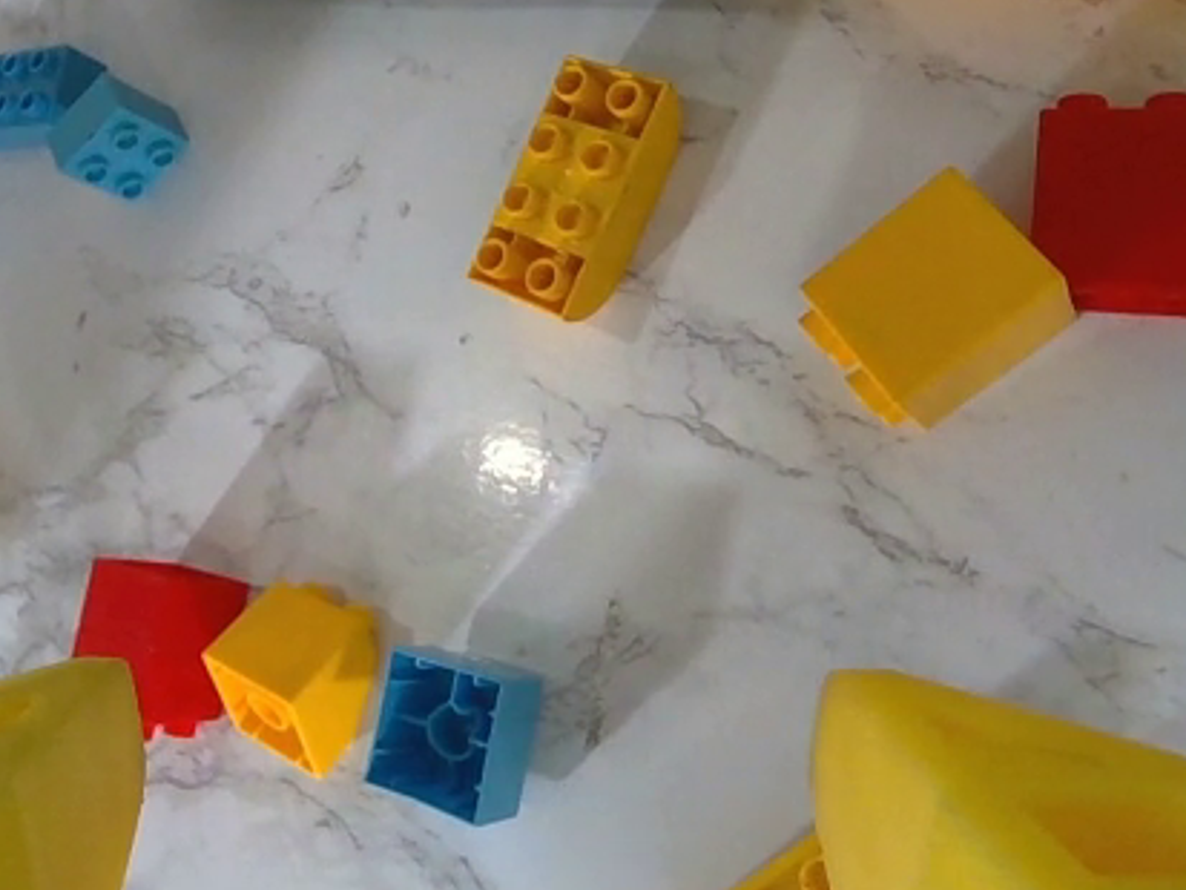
Q: If the yellow block at (934, 297) is going to bump into the blue brick at (455, 730) by moving sideways, it has to move which way in the picture, left or right?
A: left
Q: A curtain drawn across the picture starting from the left side would cover which first, the blue brick at (455, 730) or the yellow block at (934, 297)?
A: the blue brick
